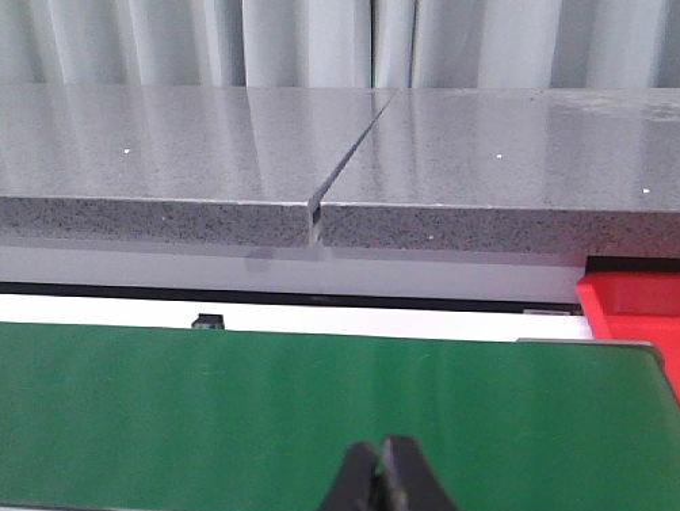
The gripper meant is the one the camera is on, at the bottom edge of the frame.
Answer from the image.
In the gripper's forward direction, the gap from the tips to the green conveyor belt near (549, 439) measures 16 cm.
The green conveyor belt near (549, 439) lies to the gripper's right.
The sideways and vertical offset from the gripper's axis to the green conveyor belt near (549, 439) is 7 cm to the right and 9 cm down.
